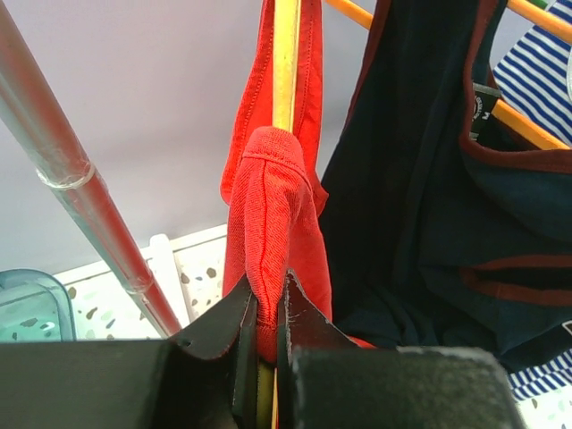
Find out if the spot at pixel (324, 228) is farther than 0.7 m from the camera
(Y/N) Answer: N
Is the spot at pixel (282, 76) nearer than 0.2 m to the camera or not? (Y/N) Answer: Y
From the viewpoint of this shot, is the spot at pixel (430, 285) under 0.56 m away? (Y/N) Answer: Y
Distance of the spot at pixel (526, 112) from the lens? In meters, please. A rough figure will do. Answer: 0.39 m
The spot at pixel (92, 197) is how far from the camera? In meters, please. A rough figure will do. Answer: 0.17 m
